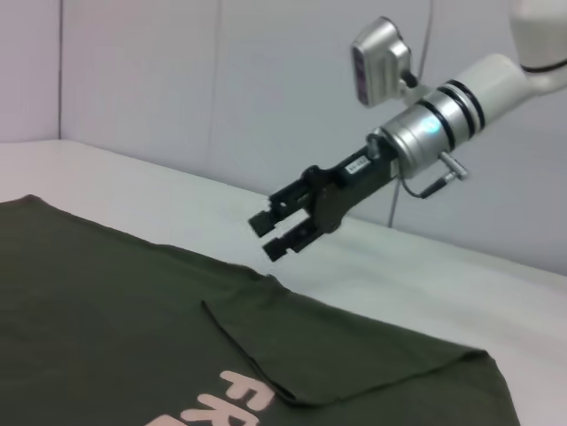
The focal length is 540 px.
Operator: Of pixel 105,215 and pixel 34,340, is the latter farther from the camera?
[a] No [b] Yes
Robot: a
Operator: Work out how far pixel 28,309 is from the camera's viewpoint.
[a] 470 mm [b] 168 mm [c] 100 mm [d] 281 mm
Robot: a
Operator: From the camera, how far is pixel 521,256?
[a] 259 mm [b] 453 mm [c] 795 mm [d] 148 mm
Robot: c
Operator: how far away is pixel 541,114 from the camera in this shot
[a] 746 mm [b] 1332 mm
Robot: a
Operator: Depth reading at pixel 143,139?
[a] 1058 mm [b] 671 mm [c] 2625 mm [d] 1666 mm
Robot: a
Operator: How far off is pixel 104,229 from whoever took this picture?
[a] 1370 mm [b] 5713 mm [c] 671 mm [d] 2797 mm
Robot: c
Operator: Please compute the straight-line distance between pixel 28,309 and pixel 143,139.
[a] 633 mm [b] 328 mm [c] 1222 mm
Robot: a
